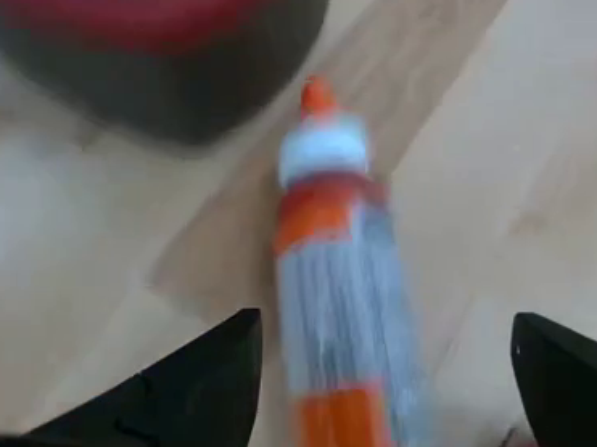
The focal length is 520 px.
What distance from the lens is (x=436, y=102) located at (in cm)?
19.6

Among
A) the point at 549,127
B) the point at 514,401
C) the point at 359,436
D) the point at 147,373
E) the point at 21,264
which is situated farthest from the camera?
the point at 549,127

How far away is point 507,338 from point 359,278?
5.9cm

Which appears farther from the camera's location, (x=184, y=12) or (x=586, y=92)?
(x=586, y=92)

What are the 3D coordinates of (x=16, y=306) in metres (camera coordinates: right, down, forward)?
(-0.085, 0.025, 0.164)

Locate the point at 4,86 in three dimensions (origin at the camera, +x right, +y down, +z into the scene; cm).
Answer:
(-10.7, -5.0, 20.2)

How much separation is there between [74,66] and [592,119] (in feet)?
0.583

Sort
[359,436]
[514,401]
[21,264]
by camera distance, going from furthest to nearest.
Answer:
1. [21,264]
2. [514,401]
3. [359,436]

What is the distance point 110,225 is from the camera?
0.176 meters

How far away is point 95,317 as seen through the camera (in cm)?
16.2

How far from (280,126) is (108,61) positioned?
70mm

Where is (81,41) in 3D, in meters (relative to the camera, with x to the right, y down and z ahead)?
(-0.050, -0.042, 0.127)

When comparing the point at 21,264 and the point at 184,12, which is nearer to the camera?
the point at 184,12

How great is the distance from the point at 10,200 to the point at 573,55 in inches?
8.53

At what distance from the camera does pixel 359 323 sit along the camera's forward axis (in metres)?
0.126

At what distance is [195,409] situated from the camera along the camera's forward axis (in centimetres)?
7.1

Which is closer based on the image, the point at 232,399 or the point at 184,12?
the point at 232,399

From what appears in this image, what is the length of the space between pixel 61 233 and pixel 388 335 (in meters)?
0.112

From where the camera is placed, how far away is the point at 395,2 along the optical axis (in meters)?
0.219

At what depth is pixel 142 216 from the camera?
0.580 ft

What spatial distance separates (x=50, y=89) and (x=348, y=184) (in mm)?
114

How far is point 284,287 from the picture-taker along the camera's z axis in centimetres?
14.4

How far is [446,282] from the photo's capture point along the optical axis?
0.165 m
